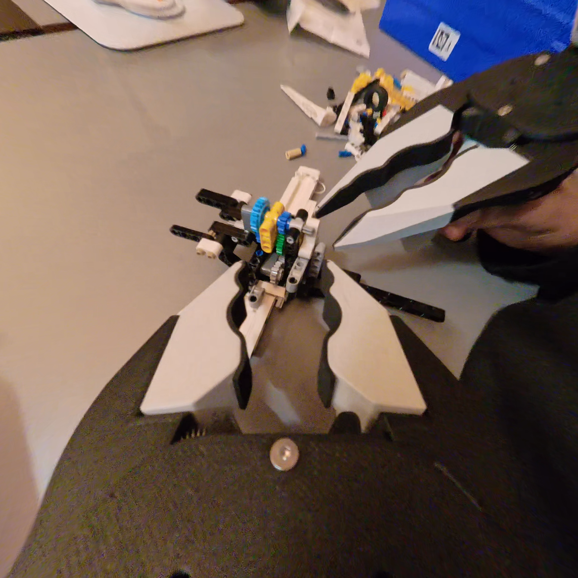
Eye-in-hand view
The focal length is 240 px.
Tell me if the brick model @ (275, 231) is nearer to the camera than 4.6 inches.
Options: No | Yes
No
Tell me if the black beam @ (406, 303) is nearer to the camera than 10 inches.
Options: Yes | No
Yes
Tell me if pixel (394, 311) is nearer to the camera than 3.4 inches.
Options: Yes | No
No
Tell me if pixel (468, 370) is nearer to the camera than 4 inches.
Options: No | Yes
No
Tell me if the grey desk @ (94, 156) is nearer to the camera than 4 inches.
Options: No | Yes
No
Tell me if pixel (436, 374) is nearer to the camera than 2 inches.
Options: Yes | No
No
